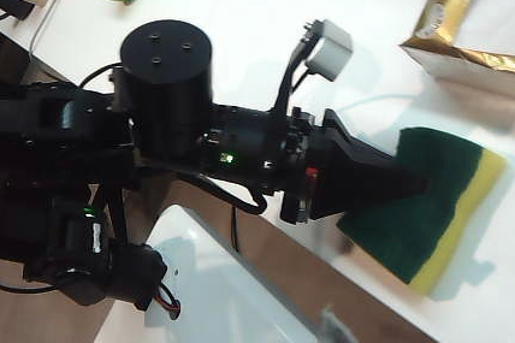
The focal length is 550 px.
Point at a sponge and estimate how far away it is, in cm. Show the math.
Location: (410, 235)
Edges: (380, 262), (462, 139)
Apparent size = sqrt((462 - 380)^2 + (262 - 139)^2) = 148 px
Real size: about 9.7 cm
Distance = focal length * real size / apparent size = 550 * 9.7 / 148 = 36.0 cm
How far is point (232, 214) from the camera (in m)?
1.72
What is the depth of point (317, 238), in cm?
45.4
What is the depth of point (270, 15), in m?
0.61
